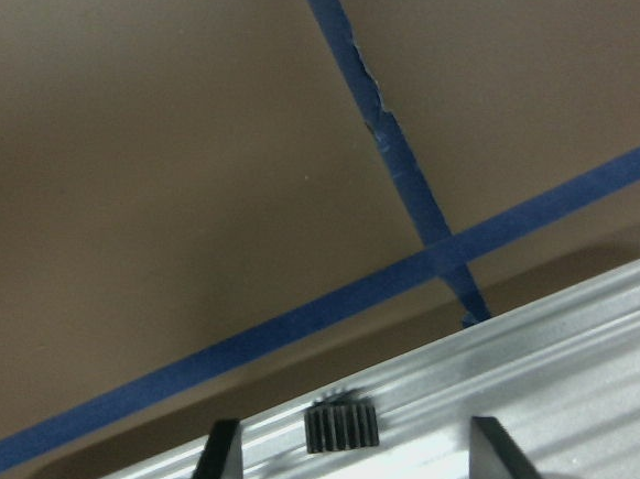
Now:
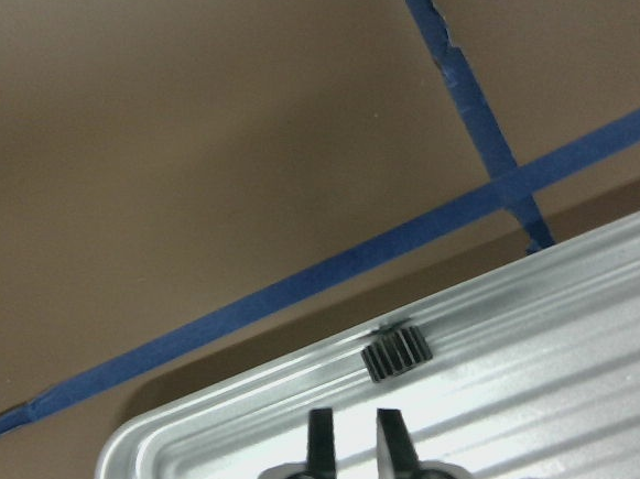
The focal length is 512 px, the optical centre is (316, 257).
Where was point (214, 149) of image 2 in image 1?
[133, 207]
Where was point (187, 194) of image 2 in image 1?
[101, 254]
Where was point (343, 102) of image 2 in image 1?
[272, 163]
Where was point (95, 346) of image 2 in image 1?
out of view
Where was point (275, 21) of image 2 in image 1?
[205, 79]
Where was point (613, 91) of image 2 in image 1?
[545, 161]
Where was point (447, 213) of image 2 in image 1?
[380, 280]
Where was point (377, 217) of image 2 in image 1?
[306, 283]
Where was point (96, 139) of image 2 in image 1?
[5, 192]
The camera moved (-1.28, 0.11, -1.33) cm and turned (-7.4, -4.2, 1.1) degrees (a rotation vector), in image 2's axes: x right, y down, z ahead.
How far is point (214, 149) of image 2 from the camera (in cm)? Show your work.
Match in image 1: (133, 207)
Lens distortion: small
Corrected for the turn = (133, 207) rotated by (7.4, 4.2, -1.1) degrees = (170, 144)
Shift in x = 170 - 214 = -44 px
Pixels from centre = 170 - 316 = -146 px
Depth = (focal length · move right - pixels from centre · move ahead) / shift = (512 · (-1.28) - (-146) · (-1.33)) / (-44) = (-655.36 - 194.18) / (-44) = -849.54 / (-44) = 19.3 cm
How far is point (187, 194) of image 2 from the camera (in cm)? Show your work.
Match in image 1: (101, 254)
Lens distortion: small
Corrected for the turn = (101, 254) rotated by (7.4, 4.2, -1.1) degrees = (142, 192)
Shift in x = 142 - 187 = -45 px
Pixels from centre = 142 - 316 = -174 px
Depth = (focal length · move right - pixels from centre · move ahead) / shift = (512 · (-1.28) - (-174) · (-1.33)) / (-45) = (-655.36 - 231.42) / (-45) = -886.78 / (-45) = 19.7 cm
